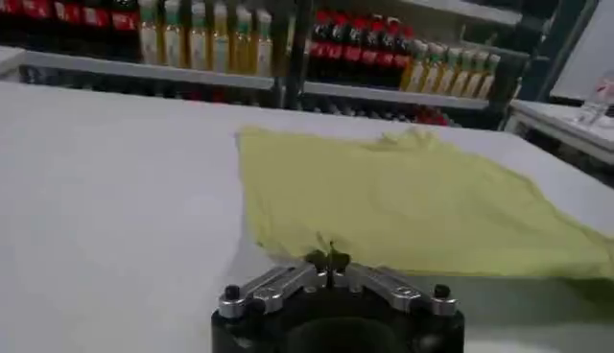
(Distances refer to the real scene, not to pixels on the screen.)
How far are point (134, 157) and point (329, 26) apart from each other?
925 millimetres

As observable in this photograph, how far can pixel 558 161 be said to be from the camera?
74.0cm

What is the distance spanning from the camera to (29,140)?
41.5 cm

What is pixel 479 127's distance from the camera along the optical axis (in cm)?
151.4

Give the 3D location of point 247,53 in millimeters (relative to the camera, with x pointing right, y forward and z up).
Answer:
(-207, 1093, 441)

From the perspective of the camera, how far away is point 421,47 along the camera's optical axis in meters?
1.246

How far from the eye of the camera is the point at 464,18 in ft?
5.100

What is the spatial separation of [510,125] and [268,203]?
1303 mm

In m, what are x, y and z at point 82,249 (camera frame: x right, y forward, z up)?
(-0.203, 0.282, -0.062)

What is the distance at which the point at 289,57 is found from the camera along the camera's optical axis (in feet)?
3.364

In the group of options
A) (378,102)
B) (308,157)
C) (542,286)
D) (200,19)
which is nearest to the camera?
(542,286)

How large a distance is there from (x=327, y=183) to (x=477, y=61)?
1.223 metres

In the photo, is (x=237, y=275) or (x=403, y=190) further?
(x=403, y=190)

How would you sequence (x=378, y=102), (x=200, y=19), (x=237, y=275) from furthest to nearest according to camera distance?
(x=378, y=102), (x=200, y=19), (x=237, y=275)

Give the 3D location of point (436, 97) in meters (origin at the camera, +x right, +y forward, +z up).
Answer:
(0.543, 1.327, 0.350)

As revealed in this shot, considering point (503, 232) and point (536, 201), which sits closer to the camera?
point (503, 232)

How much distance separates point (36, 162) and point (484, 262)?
539mm

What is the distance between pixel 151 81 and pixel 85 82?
21.3 centimetres

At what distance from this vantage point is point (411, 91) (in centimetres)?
131.6

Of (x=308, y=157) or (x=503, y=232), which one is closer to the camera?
(x=503, y=232)

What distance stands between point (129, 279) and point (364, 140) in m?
0.470

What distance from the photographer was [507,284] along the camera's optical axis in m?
0.343

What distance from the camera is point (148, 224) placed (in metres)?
0.324
